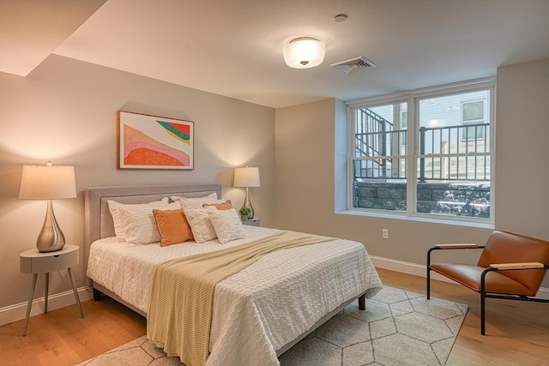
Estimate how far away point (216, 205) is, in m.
3.501
